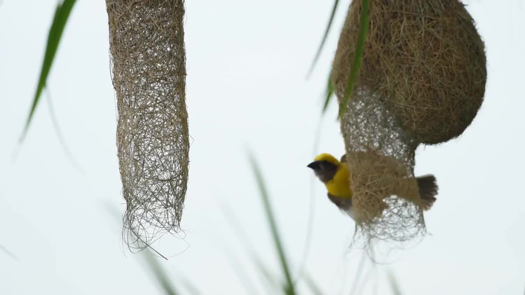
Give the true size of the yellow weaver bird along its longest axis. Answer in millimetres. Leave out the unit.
140
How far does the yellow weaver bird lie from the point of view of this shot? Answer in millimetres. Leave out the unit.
874
